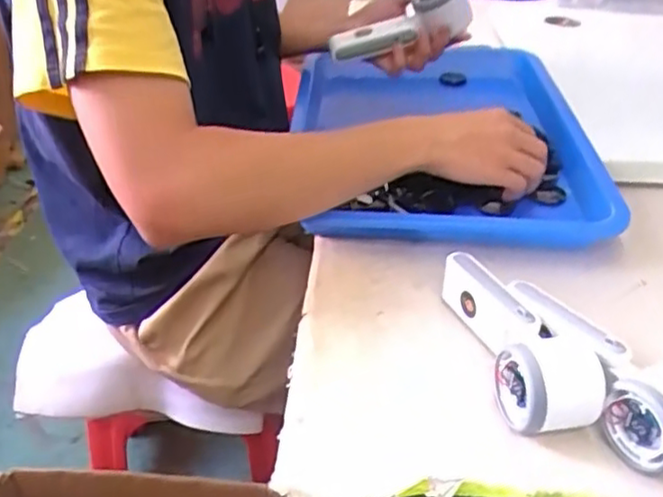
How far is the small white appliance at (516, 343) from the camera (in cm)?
48.9
